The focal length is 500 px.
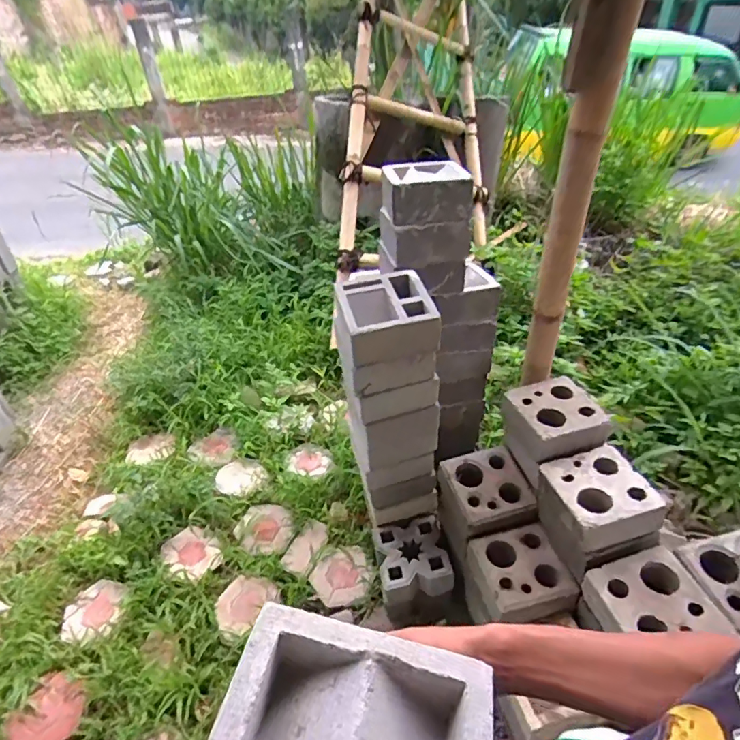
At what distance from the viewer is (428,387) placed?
123.7cm

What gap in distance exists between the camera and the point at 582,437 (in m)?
1.255

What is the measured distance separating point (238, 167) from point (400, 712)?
265.0 cm

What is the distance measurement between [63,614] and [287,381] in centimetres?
109.5

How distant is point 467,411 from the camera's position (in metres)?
1.666

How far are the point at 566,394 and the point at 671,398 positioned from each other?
0.779 meters

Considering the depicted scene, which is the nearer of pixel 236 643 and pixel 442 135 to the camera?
pixel 236 643

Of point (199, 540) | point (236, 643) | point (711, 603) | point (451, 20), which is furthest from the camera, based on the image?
point (451, 20)

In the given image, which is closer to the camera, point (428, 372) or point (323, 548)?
point (428, 372)

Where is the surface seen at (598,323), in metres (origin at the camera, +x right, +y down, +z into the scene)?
(1.034, -0.211, 2.243)

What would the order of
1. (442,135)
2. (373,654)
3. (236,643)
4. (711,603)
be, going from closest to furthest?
1. (373,654)
2. (711,603)
3. (236,643)
4. (442,135)

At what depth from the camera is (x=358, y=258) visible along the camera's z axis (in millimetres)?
2156

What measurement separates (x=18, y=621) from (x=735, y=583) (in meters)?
1.879

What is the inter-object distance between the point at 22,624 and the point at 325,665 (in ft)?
4.926

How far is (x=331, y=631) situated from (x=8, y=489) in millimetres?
2037

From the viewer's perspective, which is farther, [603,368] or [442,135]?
[442,135]

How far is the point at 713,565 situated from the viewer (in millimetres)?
1079

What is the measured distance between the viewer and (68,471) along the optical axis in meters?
1.946

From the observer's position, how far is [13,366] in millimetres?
2236

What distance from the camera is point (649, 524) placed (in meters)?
1.102

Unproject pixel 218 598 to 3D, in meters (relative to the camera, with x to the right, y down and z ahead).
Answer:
(-0.465, 0.701, 1.521)

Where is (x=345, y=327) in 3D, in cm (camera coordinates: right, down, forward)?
(-5.2, -9.2, 107.4)

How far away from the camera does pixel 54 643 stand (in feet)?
4.635
